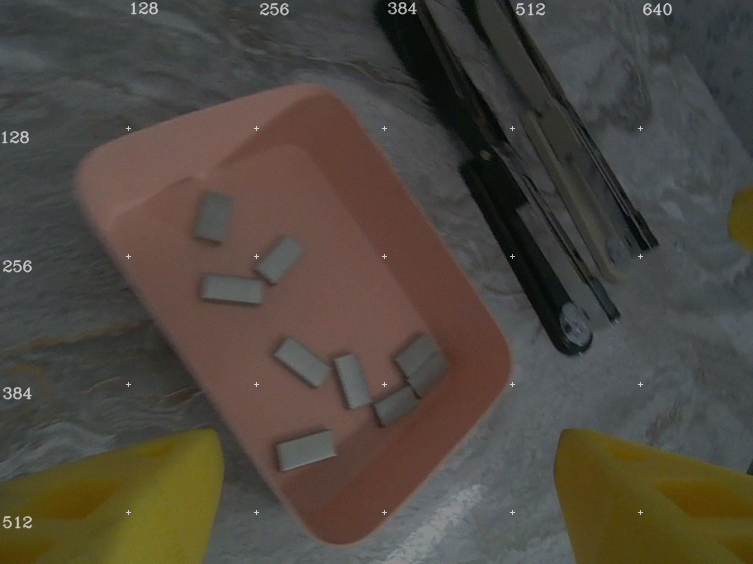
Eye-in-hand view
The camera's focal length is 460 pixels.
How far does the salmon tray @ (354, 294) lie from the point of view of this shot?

Approximately 24.9 centimetres.

